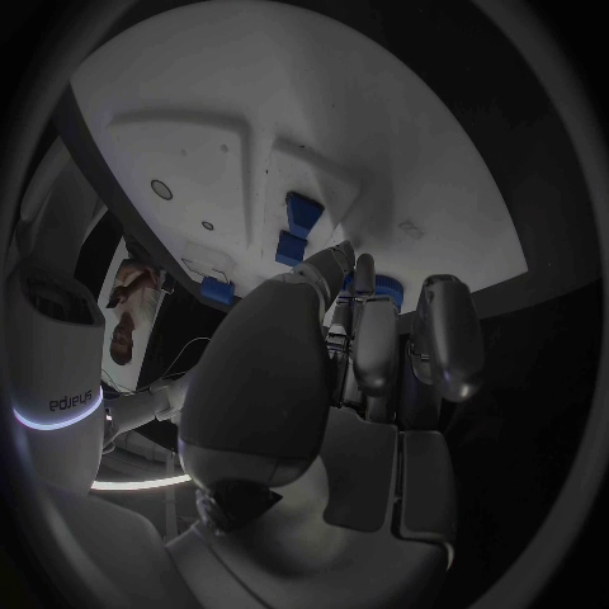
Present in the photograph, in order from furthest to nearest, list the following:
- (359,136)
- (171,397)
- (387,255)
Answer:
(171,397) → (387,255) → (359,136)

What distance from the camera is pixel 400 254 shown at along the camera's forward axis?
124 mm

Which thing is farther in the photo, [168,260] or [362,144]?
[168,260]

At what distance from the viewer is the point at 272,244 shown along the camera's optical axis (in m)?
0.144

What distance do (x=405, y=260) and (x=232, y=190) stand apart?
13.9 cm

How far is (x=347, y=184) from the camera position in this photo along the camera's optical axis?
80 mm

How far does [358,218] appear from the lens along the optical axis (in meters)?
0.108

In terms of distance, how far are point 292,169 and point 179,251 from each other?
0.787 feet

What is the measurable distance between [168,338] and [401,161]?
6.179 feet

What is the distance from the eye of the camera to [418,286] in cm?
15.1

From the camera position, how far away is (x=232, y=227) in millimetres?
134

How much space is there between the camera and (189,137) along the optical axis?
6.3cm

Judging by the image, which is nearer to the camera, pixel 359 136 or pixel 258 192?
pixel 359 136

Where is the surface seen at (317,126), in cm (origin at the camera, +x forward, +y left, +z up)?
(6.4, -0.5, 6.7)

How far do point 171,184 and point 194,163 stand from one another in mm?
37

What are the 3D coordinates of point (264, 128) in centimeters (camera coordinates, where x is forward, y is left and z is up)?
(6.8, 2.1, 7.2)

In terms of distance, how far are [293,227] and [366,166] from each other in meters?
0.048

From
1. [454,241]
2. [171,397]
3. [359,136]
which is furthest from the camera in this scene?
[171,397]

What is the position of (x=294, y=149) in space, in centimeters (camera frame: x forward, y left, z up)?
(7.4, 0.6, 6.4)

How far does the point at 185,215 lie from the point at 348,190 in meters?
0.140

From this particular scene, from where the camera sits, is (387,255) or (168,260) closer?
(387,255)

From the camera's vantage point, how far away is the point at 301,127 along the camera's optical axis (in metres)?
0.066

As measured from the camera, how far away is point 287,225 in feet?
0.390
